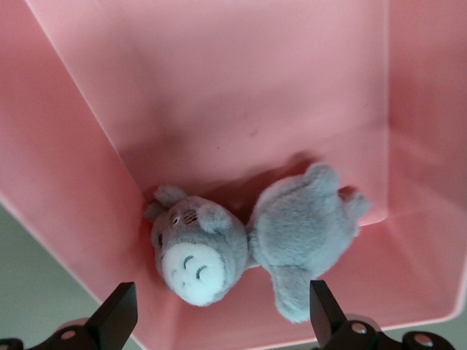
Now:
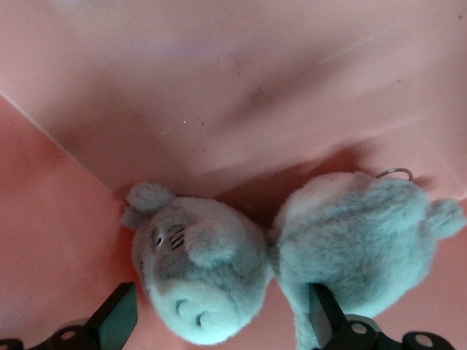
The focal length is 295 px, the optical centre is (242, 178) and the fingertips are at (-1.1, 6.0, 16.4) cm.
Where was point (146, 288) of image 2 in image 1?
[161, 255]
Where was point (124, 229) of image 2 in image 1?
[145, 221]
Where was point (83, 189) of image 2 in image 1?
[125, 186]
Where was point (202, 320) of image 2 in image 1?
[201, 274]
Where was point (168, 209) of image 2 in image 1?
[184, 201]
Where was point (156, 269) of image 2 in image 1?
[173, 236]
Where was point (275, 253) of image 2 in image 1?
[252, 233]
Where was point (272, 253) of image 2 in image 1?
[250, 236]
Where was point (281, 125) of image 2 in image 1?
[263, 144]
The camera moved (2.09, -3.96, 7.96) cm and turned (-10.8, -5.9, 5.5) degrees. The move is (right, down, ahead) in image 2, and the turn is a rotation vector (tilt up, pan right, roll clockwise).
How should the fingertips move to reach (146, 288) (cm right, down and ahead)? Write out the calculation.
In image 1: (161, 255)
Lens distortion: small
Corrected for the turn = (161, 255) rotated by (10.8, 5.9, -5.5) degrees = (200, 202)
Disparity in y = 202 − 288 = -86 px
Pixels from centre = 202 − 178 = 24 px
Depth = (focal length × move down − pixels from centre × move ahead) ÷ disparity = (295 × (-3.96) − 24 × 7.96) ÷ (-86) = (-1168.2 − 191.04) ÷ (-86) = -1359.24 ÷ (-86) = 15.8 cm
Right of the camera = (x − centre x) × depth ÷ focal length = (146 − 242) × 15.8 ÷ 295 = -5.1 cm
Down from the camera = (y − centre y) × depth ÷ focal length = (288 − 178) × 15.8 ÷ 295 = 5.9 cm
Offset = (right, down, depth) − fingertips = (-5.1, 5.9, 15.8) − (-1.1, 6.0, 16.4) = (-4.0, -0.1, -0.6) cm
Would the fingertips close on that exact spot? maybe
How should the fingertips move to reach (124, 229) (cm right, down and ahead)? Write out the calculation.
In image 1: (145, 221)
Lens distortion: small
Corrected for the turn = (145, 221) rotated by (10.8, 5.9, -5.5) degrees = (180, 172)
Disparity in y = 172 − 229 = -57 px
Pixels from centre = 172 − 178 = -6 px
Depth = (focal length × move down − pixels from centre × move ahead) ÷ disparity = (295 × (-3.96) − (-6) × 7.96) ÷ (-57) = (-1168.2 − (-47.76)) ÷ (-57) = -1120.44 ÷ (-57) = 19.7 cm
Right of the camera = (x − centre x) × depth ÷ focal length = (124 − 242) × 19.7 ÷ 295 = -7.9 cm
Down from the camera = (y − centre y) × depth ÷ focal length = (229 − 178) × 19.7 ÷ 295 = 3.4 cm
Offset = (right, down, depth) − fingertips = (-7.9, 3.4, 19.7) − (-1.1, 6.0, 16.4) = (-6.8, -2.6, 3.3) cm
Would the fingertips close on that exact spot? no
